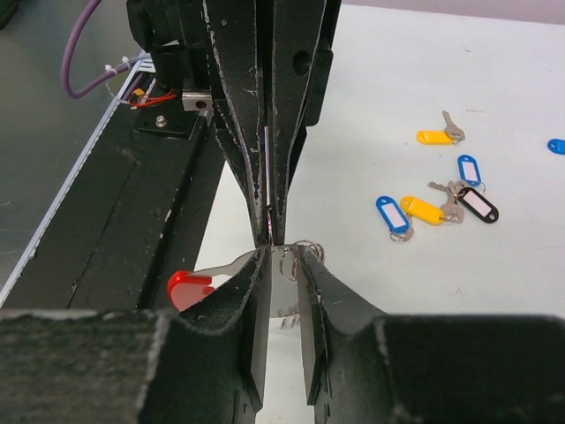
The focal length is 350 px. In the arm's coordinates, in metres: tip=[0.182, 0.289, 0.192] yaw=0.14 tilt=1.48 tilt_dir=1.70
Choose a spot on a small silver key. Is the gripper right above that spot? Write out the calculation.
Small silver key: pixel (454, 132)
Where the gripper would land: (274, 349)
Error right in the picture ~ 0.223 m
Error up in the picture ~ 0.258 m
Picture right, in the arm's axes = (cos(yaw), sin(yaw)) = (cos(0.14), sin(0.14)) = (0.990, 0.140)
Picture up, in the arm's axes = (-sin(yaw), cos(yaw)) = (-0.140, 0.990)
Move = error right * picture right + error up * picture up = 0.223 * (0.990, 0.140) + 0.258 * (-0.140, 0.990) = (0.185, 0.287) m
Goal = tip + move = (0.182, 0.289) + (0.185, 0.287) = (0.367, 0.576) m
Distance to move = sqrt(0.185**2 + 0.287**2) = 0.341 m
Lined up (within 0.02 m)? 0.341 >= 0.02, so no
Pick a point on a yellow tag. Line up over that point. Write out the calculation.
Yellow tag: pixel (426, 137)
Where the gripper would land: (274, 349)
Error right in the picture ~ 0.185 m
Error up in the picture ~ 0.249 m
Picture right, in the arm's axes = (cos(yaw), sin(yaw)) = (cos(0.14), sin(0.14)) = (0.990, 0.140)
Picture up, in the arm's axes = (-sin(yaw), cos(yaw)) = (-0.140, 0.990)
Move = error right * picture right + error up * picture up = 0.185 * (0.990, 0.140) + 0.249 * (-0.140, 0.990) = (0.148, 0.272) m
Goal = tip + move = (0.182, 0.289) + (0.148, 0.272) = (0.330, 0.561) m
Distance to move = sqrt(0.148**2 + 0.272**2) = 0.310 m
Lined up already (within 0.02 m)? 0.310 >= 0.02, so no
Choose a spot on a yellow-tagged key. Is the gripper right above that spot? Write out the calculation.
Yellow-tagged key: pixel (412, 207)
Where the gripper would land: (274, 349)
Error right in the picture ~ 0.147 m
Error up in the picture ~ 0.144 m
Picture right, in the arm's axes = (cos(yaw), sin(yaw)) = (cos(0.14), sin(0.14)) = (0.990, 0.140)
Picture up, in the arm's axes = (-sin(yaw), cos(yaw)) = (-0.140, 0.990)
Move = error right * picture right + error up * picture up = 0.147 * (0.990, 0.140) + 0.144 * (-0.140, 0.990) = (0.125, 0.163) m
Goal = tip + move = (0.182, 0.289) + (0.125, 0.163) = (0.307, 0.452) m
Distance to move = sqrt(0.125**2 + 0.163**2) = 0.205 m
Lined up (within 0.02 m)? 0.205 >= 0.02, so no
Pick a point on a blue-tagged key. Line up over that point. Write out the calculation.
Blue-tagged key: pixel (393, 215)
Where the gripper would land: (274, 349)
Error right in the picture ~ 0.124 m
Error up in the picture ~ 0.133 m
Picture right, in the arm's axes = (cos(yaw), sin(yaw)) = (cos(0.14), sin(0.14)) = (0.990, 0.140)
Picture up, in the arm's axes = (-sin(yaw), cos(yaw)) = (-0.140, 0.990)
Move = error right * picture right + error up * picture up = 0.124 * (0.990, 0.140) + 0.133 * (-0.140, 0.990) = (0.104, 0.149) m
Goal = tip + move = (0.182, 0.289) + (0.104, 0.149) = (0.286, 0.438) m
Distance to move = sqrt(0.104**2 + 0.149**2) = 0.182 m
Lined up already (within 0.02 m)? 0.182 >= 0.02, so no
